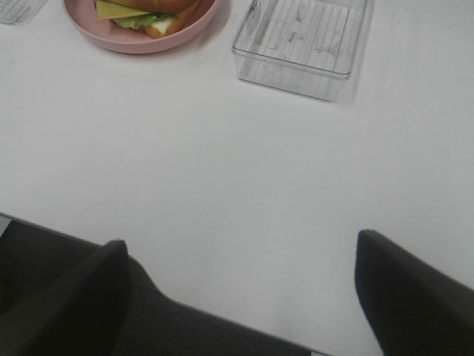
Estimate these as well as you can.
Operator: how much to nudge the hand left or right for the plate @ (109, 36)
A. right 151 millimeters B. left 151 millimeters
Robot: B
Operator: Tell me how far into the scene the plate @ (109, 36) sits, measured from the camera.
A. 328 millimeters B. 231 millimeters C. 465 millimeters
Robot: C
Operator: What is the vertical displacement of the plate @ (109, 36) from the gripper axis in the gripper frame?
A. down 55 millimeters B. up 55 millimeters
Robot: B
